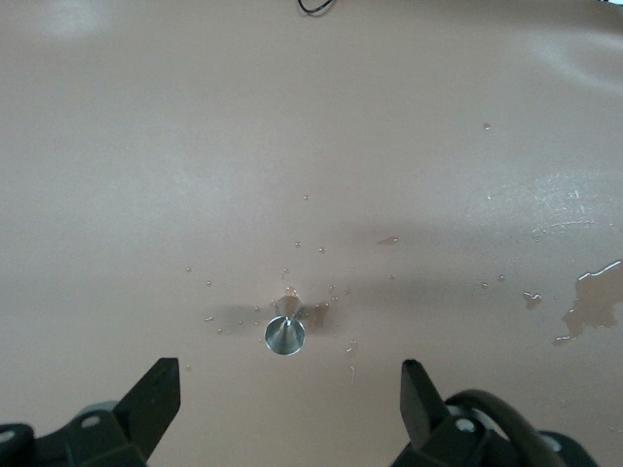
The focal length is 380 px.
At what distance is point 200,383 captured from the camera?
0.56 metres

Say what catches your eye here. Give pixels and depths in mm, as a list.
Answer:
- small metal cone-shaped cup (283, 333): 456 mm
- spilled puddle (591, 305): 575 mm

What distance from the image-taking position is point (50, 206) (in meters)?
0.54

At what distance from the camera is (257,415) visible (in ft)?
1.86

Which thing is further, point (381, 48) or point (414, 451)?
point (381, 48)

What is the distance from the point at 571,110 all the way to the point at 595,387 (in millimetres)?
428

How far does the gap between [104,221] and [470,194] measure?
535mm

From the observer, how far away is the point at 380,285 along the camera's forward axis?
56.1 cm

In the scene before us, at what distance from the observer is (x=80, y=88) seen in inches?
20.69

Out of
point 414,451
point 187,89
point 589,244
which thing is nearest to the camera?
point 414,451

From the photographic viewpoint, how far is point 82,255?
54.2 cm

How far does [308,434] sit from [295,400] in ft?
0.19

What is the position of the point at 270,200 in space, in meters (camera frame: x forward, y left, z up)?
(0.547, 0.064, 0.053)

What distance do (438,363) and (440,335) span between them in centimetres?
4.4

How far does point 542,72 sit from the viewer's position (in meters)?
0.55

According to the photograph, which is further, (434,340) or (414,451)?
(434,340)

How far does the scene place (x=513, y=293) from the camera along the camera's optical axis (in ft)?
1.87

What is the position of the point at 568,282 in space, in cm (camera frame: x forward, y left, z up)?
(57.1, -38.7, -6.9)
